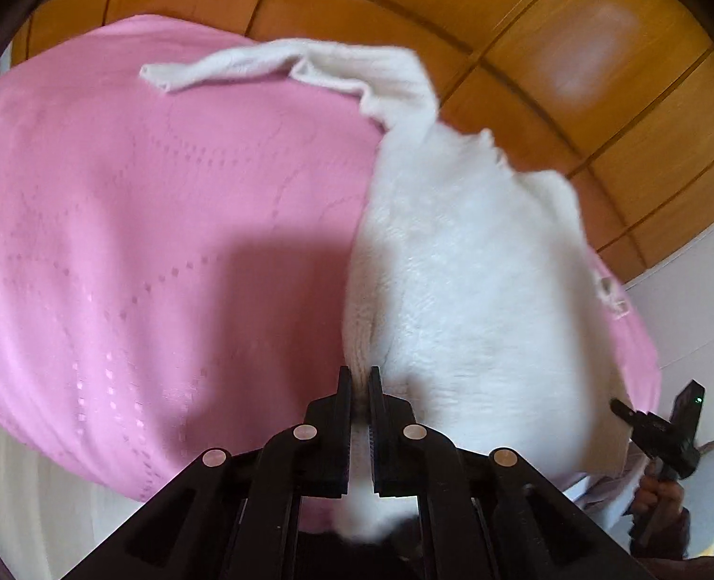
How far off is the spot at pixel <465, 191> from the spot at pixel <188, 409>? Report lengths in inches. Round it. 12 in
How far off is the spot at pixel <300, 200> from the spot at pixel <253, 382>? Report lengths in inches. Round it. 5 in
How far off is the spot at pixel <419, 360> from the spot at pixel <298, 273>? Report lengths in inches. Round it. 3 in
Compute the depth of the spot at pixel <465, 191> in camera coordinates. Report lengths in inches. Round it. 11 in
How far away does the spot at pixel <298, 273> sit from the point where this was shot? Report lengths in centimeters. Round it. 17 cm
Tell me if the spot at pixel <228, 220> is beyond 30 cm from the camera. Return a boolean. false
